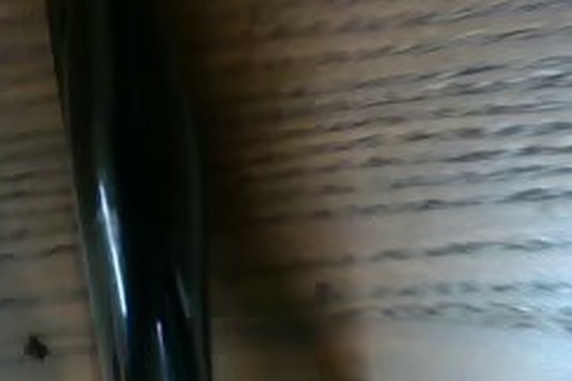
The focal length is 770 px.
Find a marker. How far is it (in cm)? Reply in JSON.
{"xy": [128, 118], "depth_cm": 7.5}
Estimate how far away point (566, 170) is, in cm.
8.3
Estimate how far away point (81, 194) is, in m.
0.080
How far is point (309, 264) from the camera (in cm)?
9.0
